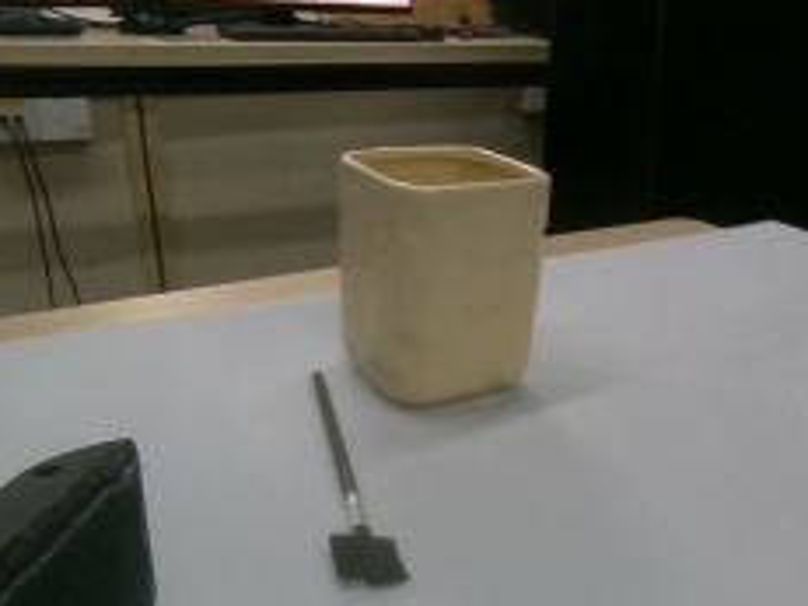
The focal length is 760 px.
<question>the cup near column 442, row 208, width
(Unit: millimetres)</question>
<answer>92 mm</answer>
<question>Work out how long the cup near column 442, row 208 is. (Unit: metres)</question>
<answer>0.135 m</answer>
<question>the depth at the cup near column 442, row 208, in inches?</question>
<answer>12.6 in</answer>
